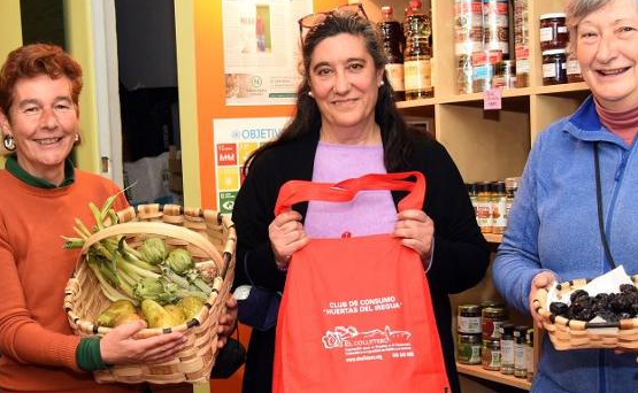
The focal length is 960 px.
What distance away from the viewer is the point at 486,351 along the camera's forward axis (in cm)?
298

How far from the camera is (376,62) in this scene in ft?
6.91

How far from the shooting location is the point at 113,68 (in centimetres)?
391

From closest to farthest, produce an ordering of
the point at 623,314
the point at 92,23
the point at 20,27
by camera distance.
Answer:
the point at 623,314 → the point at 92,23 → the point at 20,27

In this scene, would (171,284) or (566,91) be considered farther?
(566,91)

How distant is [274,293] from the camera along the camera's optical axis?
217 centimetres

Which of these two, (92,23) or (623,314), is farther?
(92,23)

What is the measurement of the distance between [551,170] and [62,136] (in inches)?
38.9

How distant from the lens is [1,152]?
500cm

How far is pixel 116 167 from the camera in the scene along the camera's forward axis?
3913mm

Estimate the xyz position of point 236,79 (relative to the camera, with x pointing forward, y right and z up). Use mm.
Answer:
(3204, -278, 387)

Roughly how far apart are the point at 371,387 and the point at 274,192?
19.9 inches

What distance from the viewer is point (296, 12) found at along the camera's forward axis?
10.9 ft

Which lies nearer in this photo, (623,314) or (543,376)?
(623,314)

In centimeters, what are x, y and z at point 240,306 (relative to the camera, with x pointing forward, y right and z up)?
(215, -18, -25)

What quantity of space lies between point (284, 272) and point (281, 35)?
55.6 inches

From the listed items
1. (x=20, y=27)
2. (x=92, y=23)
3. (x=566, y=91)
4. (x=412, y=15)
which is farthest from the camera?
(x=20, y=27)

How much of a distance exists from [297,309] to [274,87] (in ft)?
4.96

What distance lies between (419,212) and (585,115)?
367 millimetres

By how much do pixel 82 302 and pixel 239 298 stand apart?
0.36 metres

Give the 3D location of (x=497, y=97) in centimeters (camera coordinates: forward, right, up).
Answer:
(275, 48, 27)

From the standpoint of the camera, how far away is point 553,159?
201cm

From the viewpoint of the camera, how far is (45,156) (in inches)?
75.2
